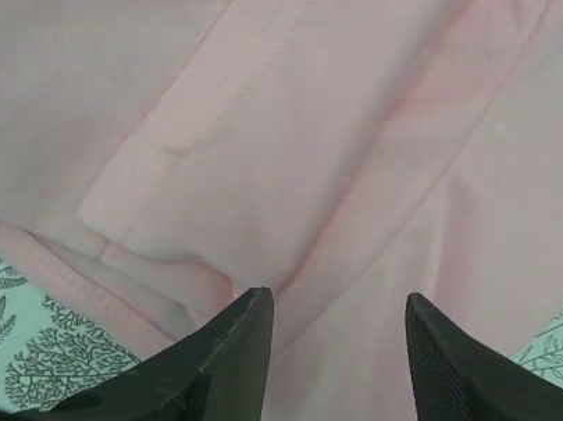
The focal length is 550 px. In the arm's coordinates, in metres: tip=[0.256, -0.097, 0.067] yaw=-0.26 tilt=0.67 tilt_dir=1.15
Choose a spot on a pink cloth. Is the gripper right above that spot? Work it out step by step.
Pink cloth: pixel (348, 106)
Where the gripper would land: (318, 254)
Error right in the picture: about 0.011 m
Error up in the picture: about 0.054 m
Picture right, in the arm's axes = (cos(yaw), sin(yaw)) = (cos(-0.26), sin(-0.26)) = (0.966, -0.257)
Picture up, in the arm's axes = (-sin(yaw), cos(yaw)) = (0.257, 0.966)
Move = error right * picture right + error up * picture up = 0.011 * (0.966, -0.257) + 0.054 * (0.257, 0.966) = (0.025, 0.049) m
Target = tip + move = (0.256, -0.097) + (0.025, 0.049) = (0.281, -0.048) m
Length of the move = sqrt(0.025^2 + 0.049^2) = 0.055 m
Lined up (within 0.02 m)? 0.055 >= 0.02, so no
